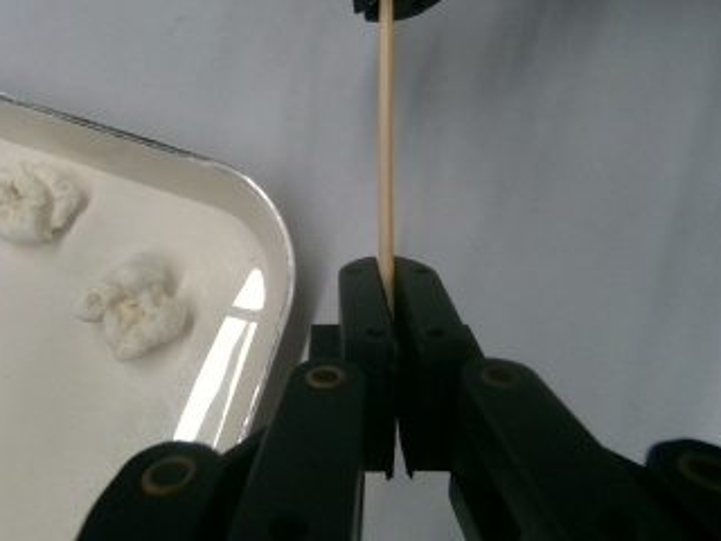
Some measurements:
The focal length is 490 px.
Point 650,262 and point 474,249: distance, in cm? 4.7 cm or so.
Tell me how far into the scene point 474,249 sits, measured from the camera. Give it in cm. It's 13.6 cm away.
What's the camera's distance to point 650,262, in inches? Maybe 5.3 in.
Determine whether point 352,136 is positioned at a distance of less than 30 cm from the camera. yes
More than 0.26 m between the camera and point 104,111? no
